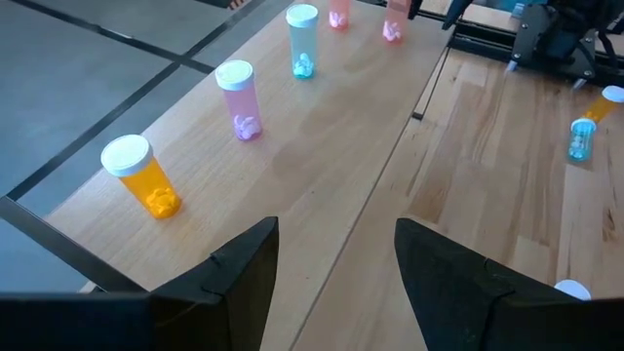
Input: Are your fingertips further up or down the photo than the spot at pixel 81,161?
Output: down
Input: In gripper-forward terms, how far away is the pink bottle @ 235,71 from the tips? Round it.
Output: 14 centimeters
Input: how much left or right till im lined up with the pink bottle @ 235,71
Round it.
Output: 7 centimeters left
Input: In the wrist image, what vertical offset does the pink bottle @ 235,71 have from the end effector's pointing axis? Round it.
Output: 5 centimeters up
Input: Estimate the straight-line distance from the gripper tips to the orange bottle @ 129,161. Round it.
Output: 13 centimeters
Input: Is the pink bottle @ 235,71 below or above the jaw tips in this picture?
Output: above
